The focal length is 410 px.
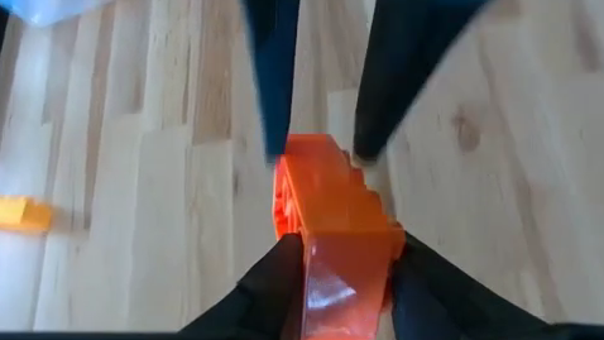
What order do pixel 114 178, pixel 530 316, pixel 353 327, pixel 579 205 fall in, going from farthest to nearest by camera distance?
1. pixel 114 178
2. pixel 579 205
3. pixel 353 327
4. pixel 530 316

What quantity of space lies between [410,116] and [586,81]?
0.459 ft

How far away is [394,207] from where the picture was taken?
12.48 inches

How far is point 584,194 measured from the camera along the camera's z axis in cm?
29.1

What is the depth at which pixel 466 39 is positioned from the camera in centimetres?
35.5

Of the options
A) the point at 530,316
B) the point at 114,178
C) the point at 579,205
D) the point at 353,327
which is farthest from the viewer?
the point at 114,178

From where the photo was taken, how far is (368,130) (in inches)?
4.86

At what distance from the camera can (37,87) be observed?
17.28 inches

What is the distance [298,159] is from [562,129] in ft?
0.926

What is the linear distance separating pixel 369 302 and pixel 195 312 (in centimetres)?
26.3

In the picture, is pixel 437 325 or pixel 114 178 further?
pixel 114 178

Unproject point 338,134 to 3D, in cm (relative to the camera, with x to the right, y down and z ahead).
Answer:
(3.1, -3.0, 34.9)

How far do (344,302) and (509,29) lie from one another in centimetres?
34.5

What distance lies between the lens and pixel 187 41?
42.0 centimetres

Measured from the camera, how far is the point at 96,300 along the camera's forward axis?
1.118 feet

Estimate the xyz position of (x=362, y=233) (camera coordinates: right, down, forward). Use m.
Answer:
(0.012, 0.013, 0.085)

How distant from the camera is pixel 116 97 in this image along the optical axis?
1.354ft

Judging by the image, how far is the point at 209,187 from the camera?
357mm

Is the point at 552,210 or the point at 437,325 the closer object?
the point at 437,325

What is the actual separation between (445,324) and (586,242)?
0.278 m

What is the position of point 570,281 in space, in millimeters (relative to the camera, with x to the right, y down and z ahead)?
(185, 76, 273)

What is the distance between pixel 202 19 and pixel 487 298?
420mm

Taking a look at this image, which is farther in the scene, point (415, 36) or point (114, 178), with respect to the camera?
point (114, 178)
